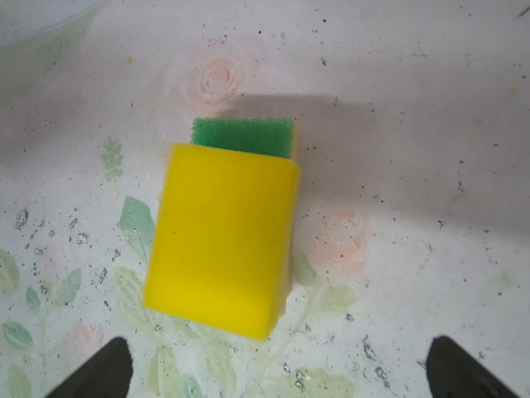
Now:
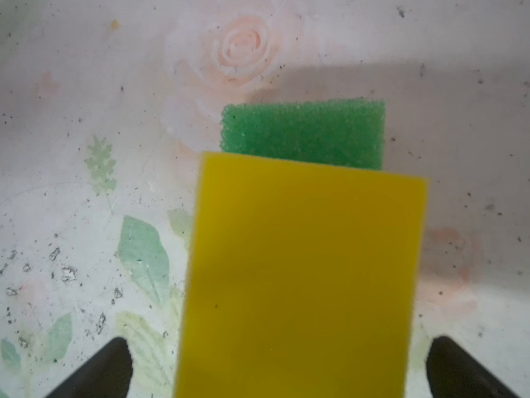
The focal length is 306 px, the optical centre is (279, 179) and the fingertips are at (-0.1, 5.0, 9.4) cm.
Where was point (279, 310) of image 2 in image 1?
[208, 235]
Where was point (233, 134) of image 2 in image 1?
[199, 136]
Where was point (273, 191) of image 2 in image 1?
[211, 168]
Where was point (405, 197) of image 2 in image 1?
[281, 171]
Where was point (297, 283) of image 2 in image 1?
[219, 220]
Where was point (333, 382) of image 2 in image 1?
[235, 276]
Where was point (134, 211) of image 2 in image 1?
[133, 193]
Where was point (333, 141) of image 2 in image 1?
[259, 143]
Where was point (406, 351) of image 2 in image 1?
[279, 266]
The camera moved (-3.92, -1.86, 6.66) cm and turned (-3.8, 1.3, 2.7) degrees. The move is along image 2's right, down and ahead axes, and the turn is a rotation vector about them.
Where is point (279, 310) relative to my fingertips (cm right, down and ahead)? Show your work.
Same point in image 1: (208, 235)
Lens distortion: small
With the camera's turn undone = (208, 235) rotated by (3.8, -1.3, -2.7) degrees = (204, 218)
Parallax in y = 218 - 310 = -92 px
Pixels from centre = 218 - 179 = 39 px
Depth = (focal length * move down - pixels from centre * move ahead) / parallax = (306 * (-1.86) - 39 * 6.66) / (-92) = (-569.16 - 259.74) / (-92) = -828.9 / (-92) = 9.0 cm
Right of the camera ~ 0.0 cm
Down from the camera ~ 3.6 cm
Offset = (right, down, depth) - fingertips = (0.0, 3.6, 9.0) - (-0.1, 5.0, 9.4) = (0.1, -1.4, -0.4) cm
Would the fingertips close on that exact spot? maybe
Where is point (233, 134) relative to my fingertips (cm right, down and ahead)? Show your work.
Same point in image 1: (199, 136)
Lens distortion: small
With the camera's turn undone = (199, 136) rotated by (3.8, -1.3, -2.7) degrees = (188, 119)
Parallax in x = 188 - 233 = -45 px
Pixels from centre = 188 - 279 = -91 px
Depth = (focal length * move right - pixels from centre * move ahead) / parallax = (306 * (-3.92) - (-91) * 6.66) / (-45) = (-1199.52 - (-606.06)) / (-45) = -593.46 / (-45) = 13.2 cm
Right of the camera = (x - centre x) * depth / focal length = (233 - 279) * 13.2 / 306 = -2.0 cm
Down from the camera = (y - centre y) * depth / focal length = (134 - 179) * 13.2 / 306 = -1.9 cm
Offset = (right, down, depth) - fingertips = (-2.0, -1.9, 13.2) - (-0.1, 5.0, 9.4) = (-1.9, -6.9, 3.8) cm
Would the fingertips close on that exact spot? no
